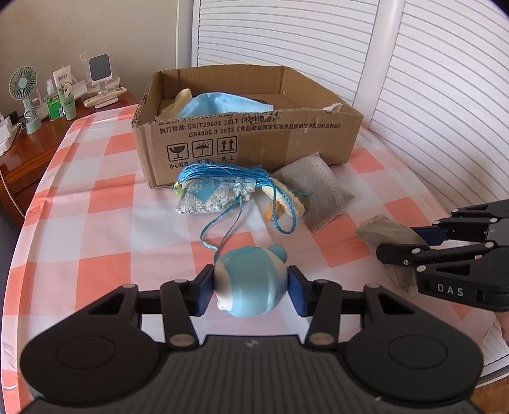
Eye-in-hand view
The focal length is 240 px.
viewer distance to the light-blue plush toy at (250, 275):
0.122 m
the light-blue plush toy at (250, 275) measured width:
0.040 m
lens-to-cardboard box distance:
0.234 m
